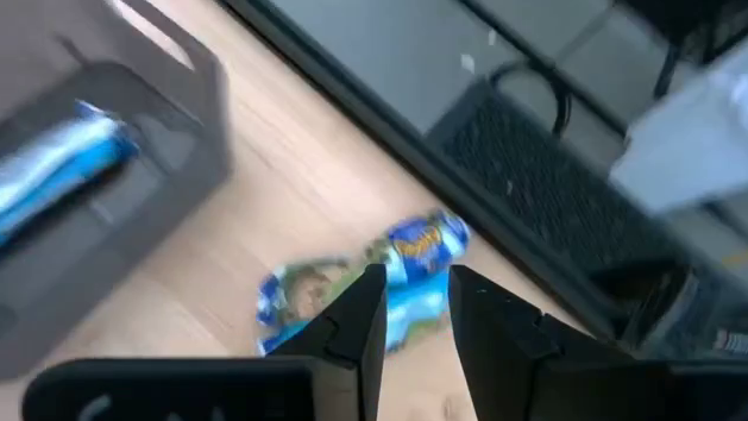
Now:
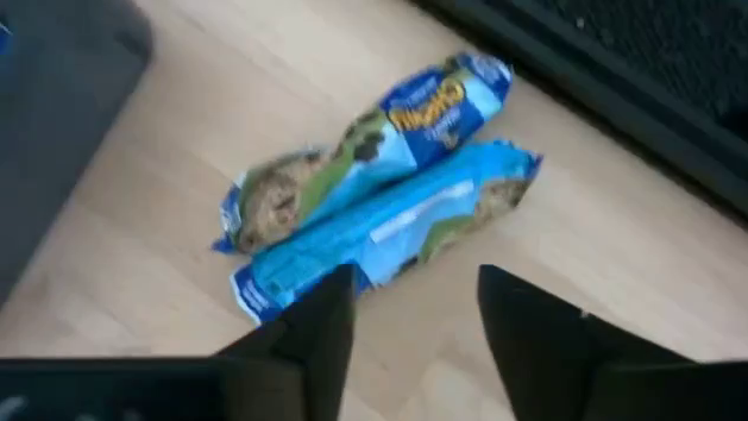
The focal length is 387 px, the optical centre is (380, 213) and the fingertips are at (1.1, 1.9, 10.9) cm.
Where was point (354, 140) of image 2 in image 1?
[373, 257]
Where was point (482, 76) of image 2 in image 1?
[452, 228]
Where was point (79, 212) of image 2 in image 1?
[140, 279]
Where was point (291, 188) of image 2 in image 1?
[326, 283]
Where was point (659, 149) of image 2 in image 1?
[555, 288]
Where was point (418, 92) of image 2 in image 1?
[412, 231]
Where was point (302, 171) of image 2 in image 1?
[335, 272]
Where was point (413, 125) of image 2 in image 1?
[409, 253]
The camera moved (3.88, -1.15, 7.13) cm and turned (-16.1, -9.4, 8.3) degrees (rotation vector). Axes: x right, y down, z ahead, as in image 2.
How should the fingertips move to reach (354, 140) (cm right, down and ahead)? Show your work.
Match in image 1: (373, 257)
Lens distortion: small
Corrected for the turn = (373, 257) rotated by (16.1, 9.4, -8.3) degrees = (436, 143)
Disparity in x = 436 - 354 = 82 px
Pixels from centre = 436 - 380 = 56 px
Depth = (focal length × move right - pixels from centre × move ahead) / disparity = (387 × 3.88 - 56 × 7.13) / 82 = (1501.56 - 399.28) / 82 = 1102.28 / 82 = 13.4 cm
Right of the camera = (x - centre x) × depth / focal length = (354 - 380) × 13.4 / 387 = -0.9 cm
Down from the camera = (y - centre y) × depth / focal length = (140 - 213) × 13.4 / 387 = -2.5 cm
Offset = (right, down, depth) - fingertips = (-0.9, -2.5, 13.4) - (1.1, 1.9, 10.9) = (-2.0, -4.4, 2.5) cm
Between the fingers? no
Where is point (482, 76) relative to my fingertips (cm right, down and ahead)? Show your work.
Match in image 1: (452, 228)
Lens distortion: small
Corrected for the turn = (452, 228) rotated by (16.1, 9.4, -8.3) degrees = (518, 99)
Disparity in x = 518 - 482 = 36 px
Pixels from centre = 518 - 380 = 138 px
Depth = (focal length × move right - pixels from centre × move ahead) / disparity = (387 × 3.88 - 138 × 7.13) / 36 = (1501.56 - 983.94) / 36 = 517.62 / 36 = 14.4 cm
Right of the camera = (x - centre x) × depth / focal length = (482 - 380) × 14.4 / 387 = 3.8 cm
Down from the camera = (y - centre y) × depth / focal length = (76 - 213) × 14.4 / 387 = -5.1 cm
Offset = (right, down, depth) - fingertips = (3.8, -5.1, 14.4) - (1.1, 1.9, 10.9) = (2.7, -7.0, 3.5) cm
Between the fingers? no
